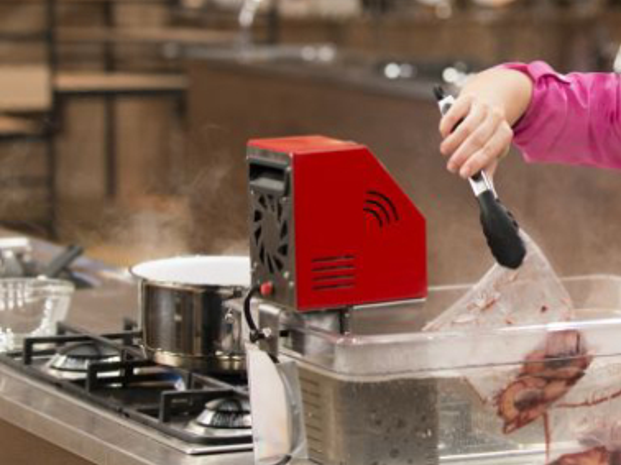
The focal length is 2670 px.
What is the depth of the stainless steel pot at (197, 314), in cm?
319.0
